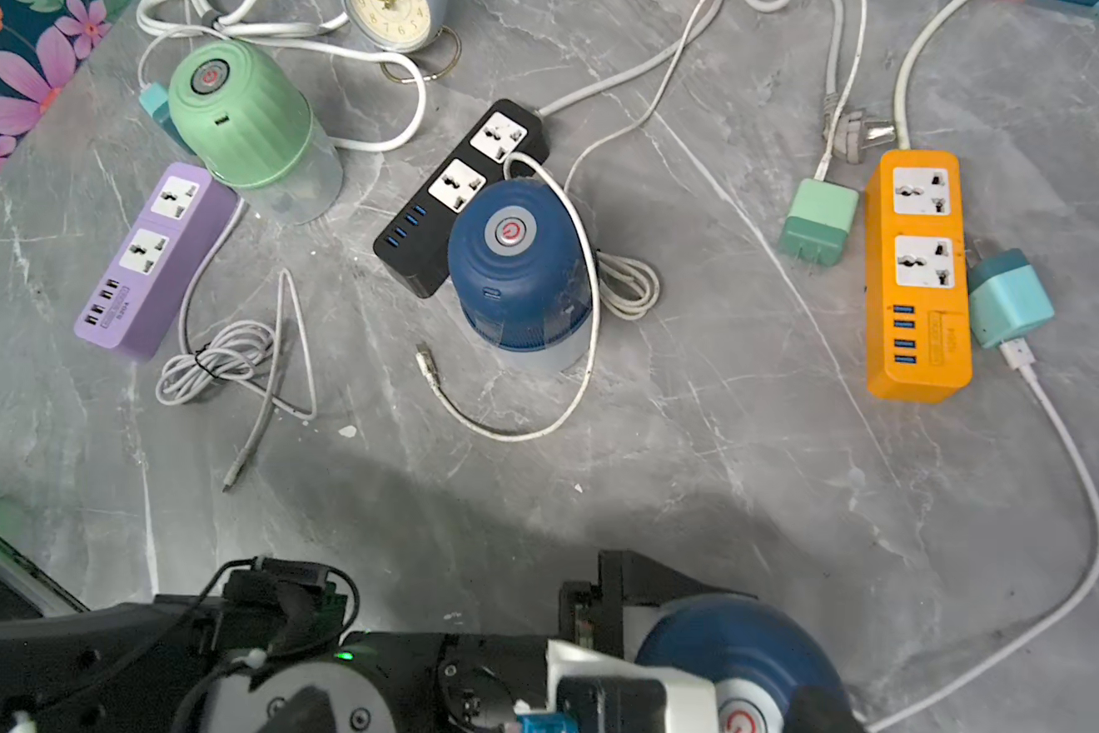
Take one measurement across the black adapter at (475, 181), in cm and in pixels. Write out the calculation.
True size ≈ 16.2 cm
Endpoints: (395, 277), (532, 113)
Size in pixels = √((532 − 395)² + (277 − 113)²) = 214 px
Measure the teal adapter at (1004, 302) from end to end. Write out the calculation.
True size ≈ 5.0 cm
Endpoints: (983, 260), (1021, 336)
Size in pixels = √((1021 − 983)² + (336 − 260)²) = 85 px
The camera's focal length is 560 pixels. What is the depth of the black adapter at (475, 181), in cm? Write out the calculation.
Distance = focal length × true size ÷ size in pixels = 560 × 16.2 ÷ 214 = 42.4 cm
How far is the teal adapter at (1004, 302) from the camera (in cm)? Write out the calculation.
Distance = focal length × true size ÷ size in pixels = 560 × 5.0 ÷ 85 = 32.9 cm
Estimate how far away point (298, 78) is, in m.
0.536
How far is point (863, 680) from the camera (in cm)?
32.1
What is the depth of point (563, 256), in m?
0.305
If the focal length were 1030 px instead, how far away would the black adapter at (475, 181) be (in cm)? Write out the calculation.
Distance = focal length × true size ÷ size in pixels = 1030 × 16.2 ÷ 214 = 78.0 cm
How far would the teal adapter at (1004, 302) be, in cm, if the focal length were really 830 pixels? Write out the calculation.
Distance = focal length × true size ÷ size in pixels = 830 × 5.0 ÷ 85 = 48.8 cm
